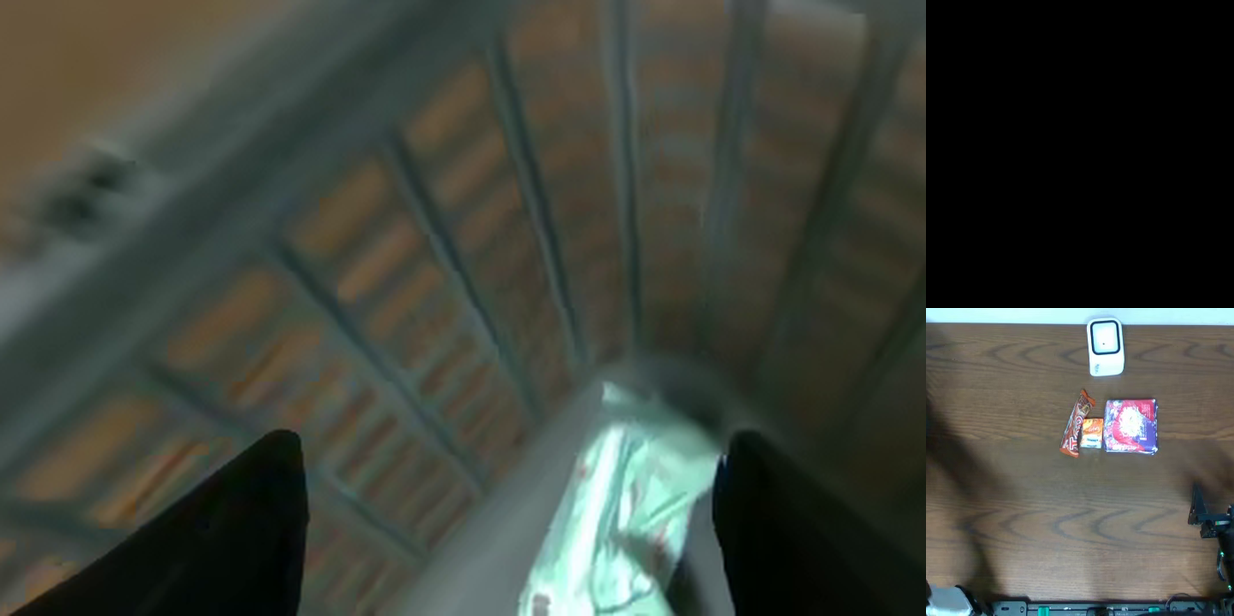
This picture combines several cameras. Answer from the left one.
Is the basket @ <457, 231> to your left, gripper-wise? Yes
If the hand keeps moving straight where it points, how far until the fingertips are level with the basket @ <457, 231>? 11.7 cm
